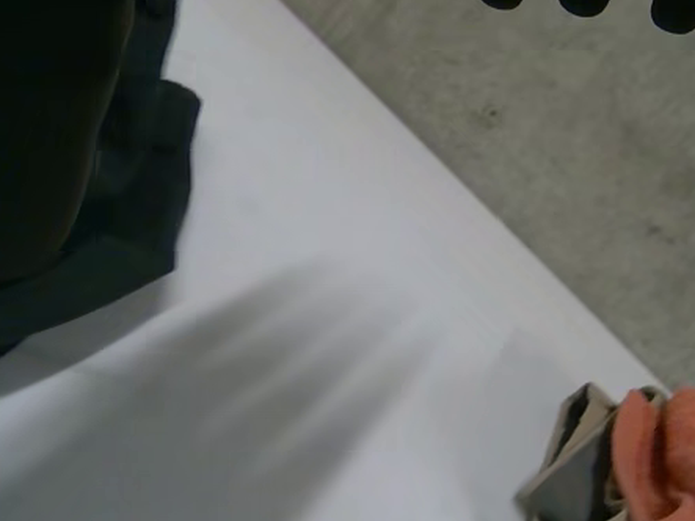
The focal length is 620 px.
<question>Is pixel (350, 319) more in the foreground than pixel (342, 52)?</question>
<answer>yep</answer>
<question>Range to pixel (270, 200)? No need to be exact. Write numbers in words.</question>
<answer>thirty-nine centimetres</answer>
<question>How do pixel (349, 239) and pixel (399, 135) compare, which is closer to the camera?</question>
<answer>pixel (349, 239)</answer>
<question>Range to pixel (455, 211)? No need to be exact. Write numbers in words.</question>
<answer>sixty centimetres</answer>
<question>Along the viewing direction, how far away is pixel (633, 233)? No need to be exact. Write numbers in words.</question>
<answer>sixty-one centimetres</answer>
